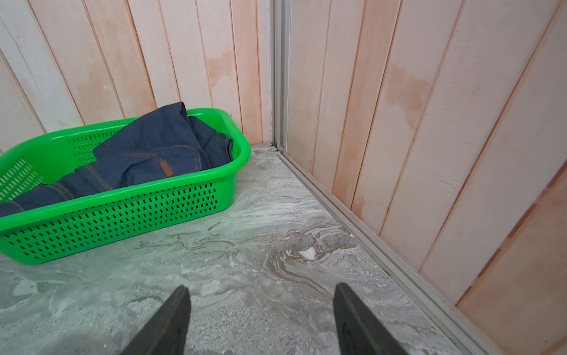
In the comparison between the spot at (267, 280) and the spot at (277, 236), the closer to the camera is the spot at (267, 280).
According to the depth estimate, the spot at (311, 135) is 50 centimeters from the camera.
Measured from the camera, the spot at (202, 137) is 43 centimeters away.
